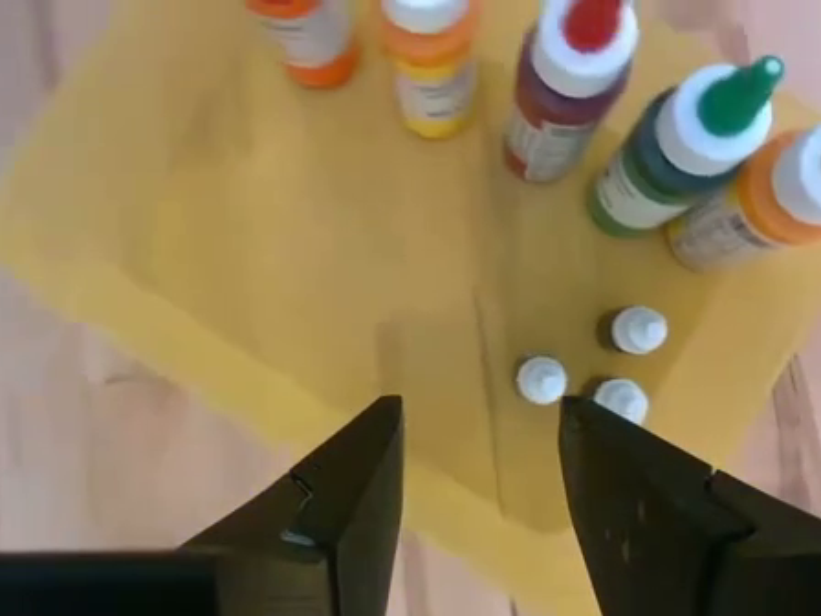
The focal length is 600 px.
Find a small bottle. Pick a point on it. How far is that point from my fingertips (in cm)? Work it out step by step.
Where the fingertips would meet: at (493, 428), depth: about 10.9 cm
Small bottle: at (583, 37), depth: about 16.4 cm
Ahead = object depth - fingertip depth = 16.4 - 10.9 = 5.5 cm
Right of the fingertips: about 3.0 cm
Down from the fingertips: about -9.8 cm
Total distance = sqrt(ahead^2 + right^2 + down^2) = sqrt(5.5^2 + 3.0^2 + (-9.8)^2) = 11.6 cm
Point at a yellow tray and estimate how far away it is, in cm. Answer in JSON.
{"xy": [319, 259], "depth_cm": 26.1}
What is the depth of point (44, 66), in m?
0.27
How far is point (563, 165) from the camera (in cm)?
23.5
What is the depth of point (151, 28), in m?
0.27
